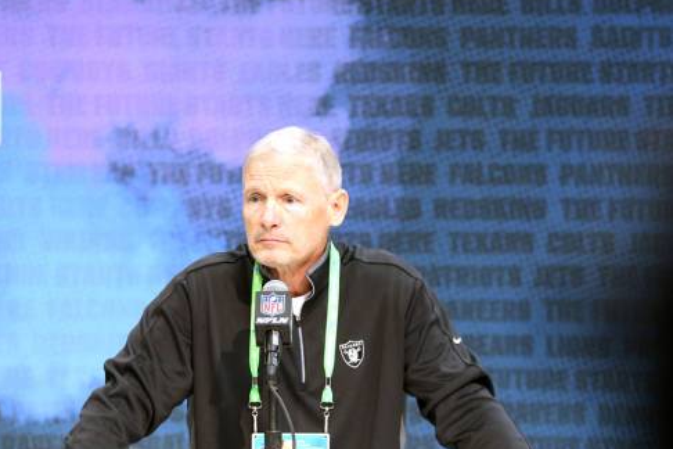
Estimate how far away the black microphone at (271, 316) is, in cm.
811.8
